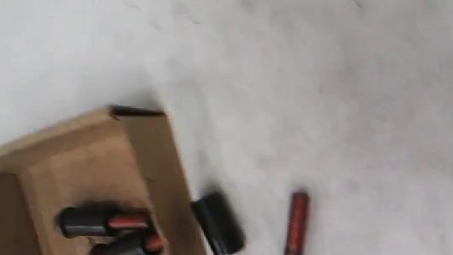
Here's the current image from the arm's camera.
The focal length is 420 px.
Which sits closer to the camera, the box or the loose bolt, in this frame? The loose bolt.
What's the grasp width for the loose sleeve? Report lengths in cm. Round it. 2 cm.
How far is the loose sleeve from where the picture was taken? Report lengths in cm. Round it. 22 cm.
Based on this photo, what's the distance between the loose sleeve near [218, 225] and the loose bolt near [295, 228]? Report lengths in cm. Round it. 4 cm.
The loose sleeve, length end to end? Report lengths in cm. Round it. 3 cm.
